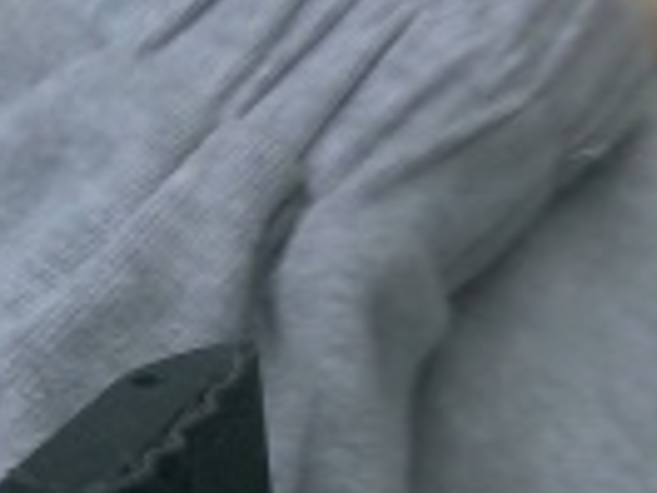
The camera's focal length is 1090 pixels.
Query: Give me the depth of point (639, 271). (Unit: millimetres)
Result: roughly 120 mm
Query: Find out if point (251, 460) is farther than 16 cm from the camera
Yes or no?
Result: no
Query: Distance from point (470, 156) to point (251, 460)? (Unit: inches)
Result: roughly 1.4 in
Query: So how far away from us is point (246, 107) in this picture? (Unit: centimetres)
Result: roughly 11.1 cm
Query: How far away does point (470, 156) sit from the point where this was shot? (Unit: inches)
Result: roughly 4.1 in
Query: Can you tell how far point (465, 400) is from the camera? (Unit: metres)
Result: roughly 0.111 m
